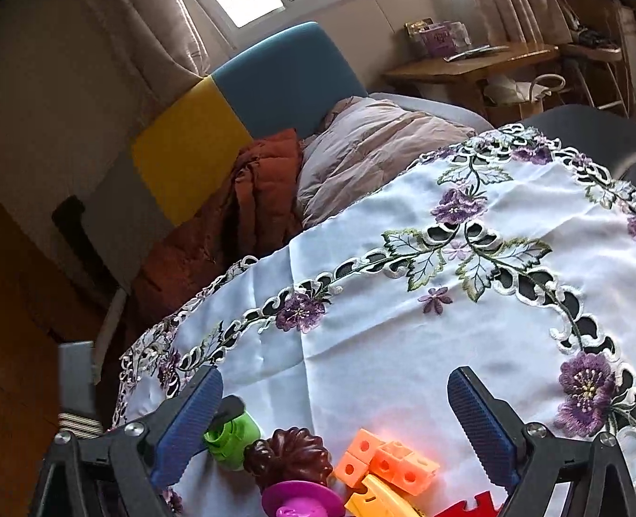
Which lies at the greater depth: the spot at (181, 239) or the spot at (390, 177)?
spot at (181, 239)
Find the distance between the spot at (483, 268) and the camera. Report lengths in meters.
0.225
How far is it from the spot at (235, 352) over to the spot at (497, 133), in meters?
0.481
